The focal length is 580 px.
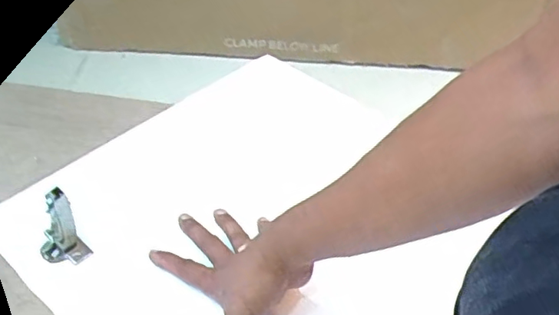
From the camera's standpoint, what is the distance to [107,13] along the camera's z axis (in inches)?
37.11

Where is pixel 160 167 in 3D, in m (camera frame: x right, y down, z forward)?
(-0.157, 0.013, 0.769)

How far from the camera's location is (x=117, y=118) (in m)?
0.767

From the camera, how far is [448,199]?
36.4 cm

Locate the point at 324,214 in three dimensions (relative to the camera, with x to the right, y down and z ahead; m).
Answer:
(0.033, 0.042, 0.427)

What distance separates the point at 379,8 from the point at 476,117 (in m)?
0.567

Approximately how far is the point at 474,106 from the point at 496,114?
0.014m

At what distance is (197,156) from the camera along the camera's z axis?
79.2 centimetres

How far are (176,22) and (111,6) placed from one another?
10.2cm

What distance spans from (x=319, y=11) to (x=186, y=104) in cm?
35.0

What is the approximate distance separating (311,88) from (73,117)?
323 mm

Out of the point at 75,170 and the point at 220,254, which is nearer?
the point at 220,254

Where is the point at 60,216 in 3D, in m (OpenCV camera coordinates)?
(-0.212, 0.057, 0.565)

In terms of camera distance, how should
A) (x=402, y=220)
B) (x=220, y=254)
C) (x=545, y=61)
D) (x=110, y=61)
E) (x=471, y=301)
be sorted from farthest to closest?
(x=110, y=61) → (x=220, y=254) → (x=402, y=220) → (x=545, y=61) → (x=471, y=301)

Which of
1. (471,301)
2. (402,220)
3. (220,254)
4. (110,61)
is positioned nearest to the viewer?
(471,301)

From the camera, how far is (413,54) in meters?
0.945

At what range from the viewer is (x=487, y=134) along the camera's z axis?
328 mm

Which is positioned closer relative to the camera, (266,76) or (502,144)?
(502,144)

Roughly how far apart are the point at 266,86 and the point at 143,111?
6.62 inches

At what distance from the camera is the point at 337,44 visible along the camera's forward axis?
90.6cm

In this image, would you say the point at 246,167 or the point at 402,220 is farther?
the point at 246,167

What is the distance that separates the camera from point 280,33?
1.053 m

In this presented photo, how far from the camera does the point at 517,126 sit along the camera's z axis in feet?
1.033
